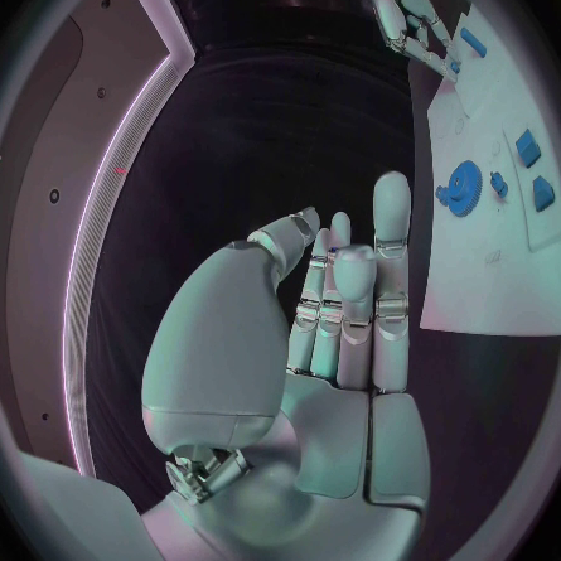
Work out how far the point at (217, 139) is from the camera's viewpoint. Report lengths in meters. about 0.688 meters
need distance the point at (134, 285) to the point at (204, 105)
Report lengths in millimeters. about 908 millimeters
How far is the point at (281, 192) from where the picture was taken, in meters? about 0.612 meters
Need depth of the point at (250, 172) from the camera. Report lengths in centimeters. about 64.2 centimeters
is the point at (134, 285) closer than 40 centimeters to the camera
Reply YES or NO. NO
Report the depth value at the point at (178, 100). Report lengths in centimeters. about 78.6 centimeters
